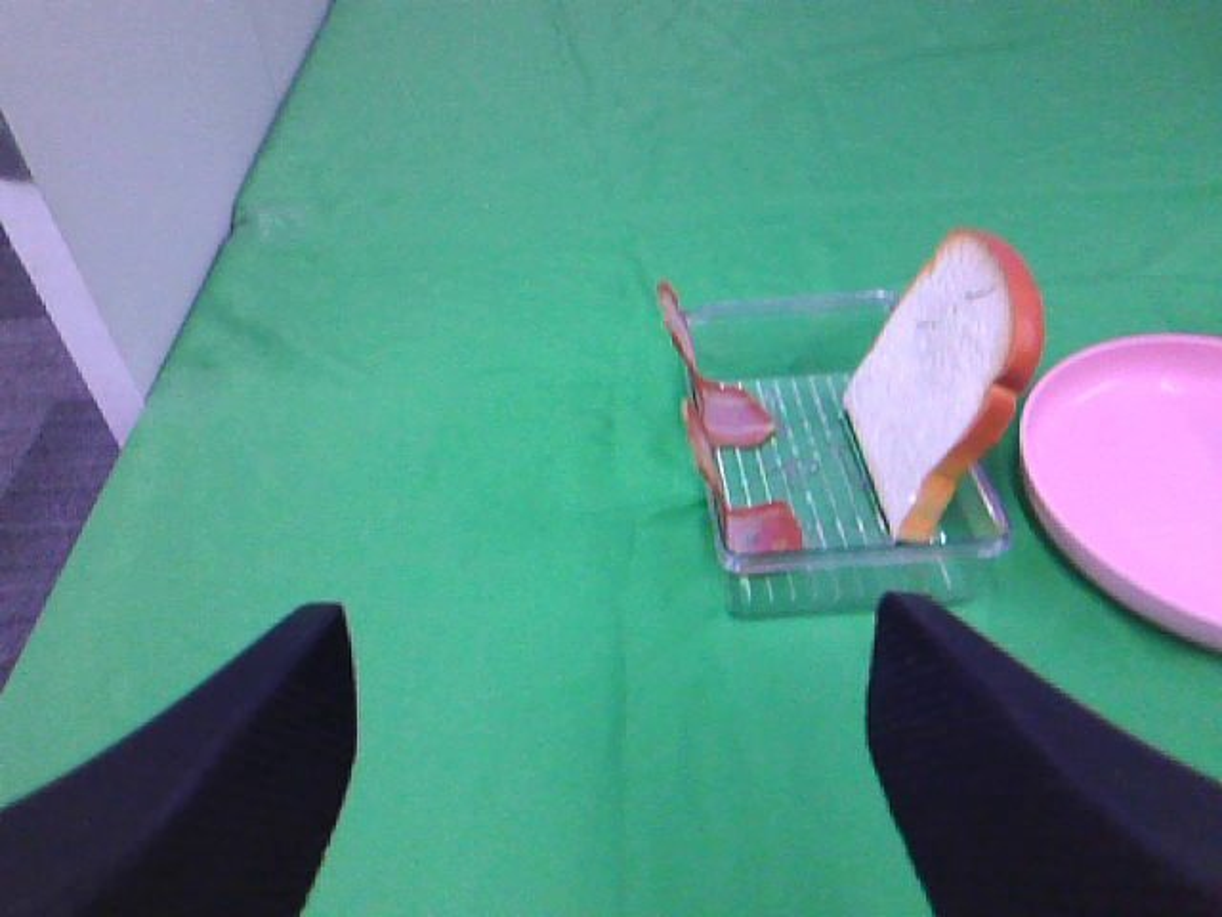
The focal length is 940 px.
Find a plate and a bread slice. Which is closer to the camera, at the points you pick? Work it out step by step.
Plate: pixel (1121, 425), depth: about 53.3 cm
Bread slice: pixel (930, 396), depth: about 46.7 cm
Comparison: 46.7 < 53.3
Closer: bread slice
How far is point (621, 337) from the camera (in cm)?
61.9
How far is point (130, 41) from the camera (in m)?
0.59
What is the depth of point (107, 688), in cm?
44.2
